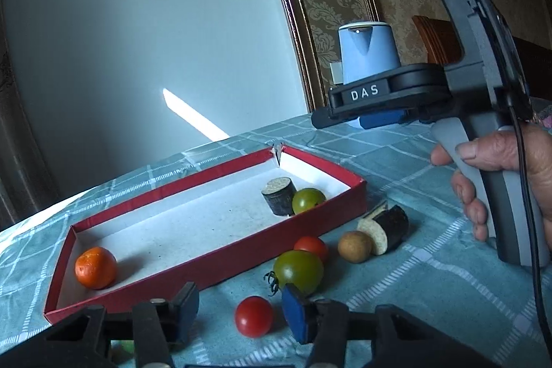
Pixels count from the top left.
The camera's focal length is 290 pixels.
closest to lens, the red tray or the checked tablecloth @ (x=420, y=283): the checked tablecloth
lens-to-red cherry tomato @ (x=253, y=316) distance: 17 cm
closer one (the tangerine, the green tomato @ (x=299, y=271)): the green tomato
